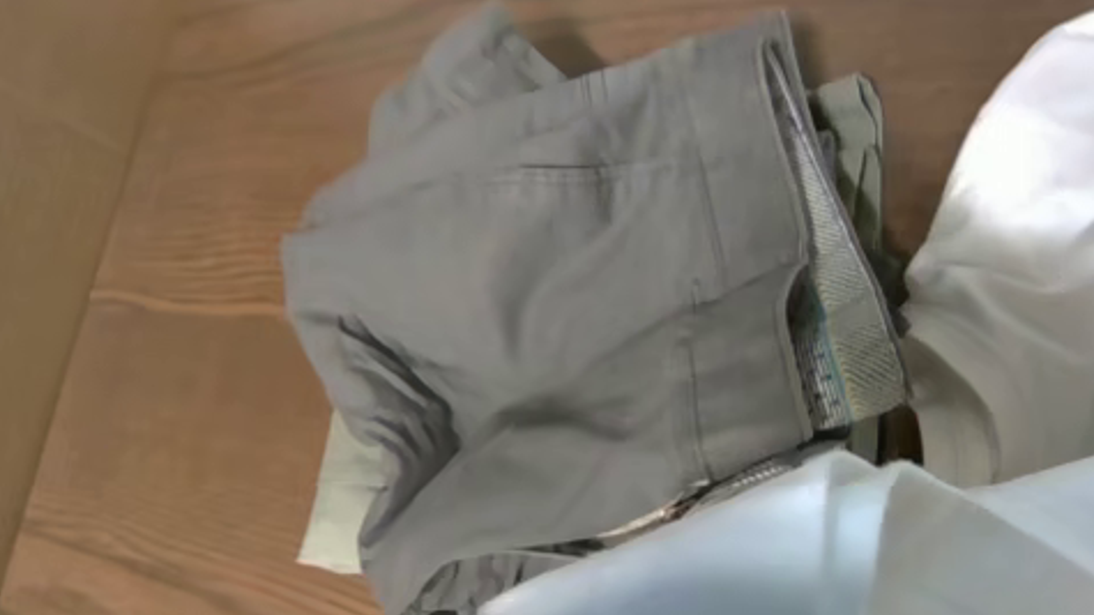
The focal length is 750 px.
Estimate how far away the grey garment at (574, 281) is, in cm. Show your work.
Real size ≈ 24.6 cm
Endpoints: (311, 359), (801, 214)
Size in pixels = √((801 − 311)² + (359 − 214)²) = 511 px
Depth = focal length × real size ÷ size in pixels = 750 × 24.6 ÷ 511 = 36.1 cm
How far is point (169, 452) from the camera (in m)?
0.54
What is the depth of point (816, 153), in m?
0.32
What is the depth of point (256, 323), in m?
0.53
